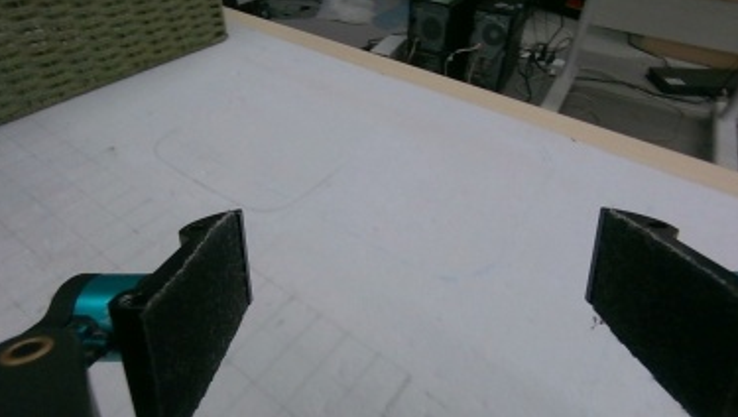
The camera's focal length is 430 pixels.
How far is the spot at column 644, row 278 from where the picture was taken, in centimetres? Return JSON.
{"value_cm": 8.1}
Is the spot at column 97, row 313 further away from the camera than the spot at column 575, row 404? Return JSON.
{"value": false}
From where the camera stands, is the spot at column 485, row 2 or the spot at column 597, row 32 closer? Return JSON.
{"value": "spot at column 485, row 2"}
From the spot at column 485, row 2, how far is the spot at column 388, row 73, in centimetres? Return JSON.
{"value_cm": 141.5}
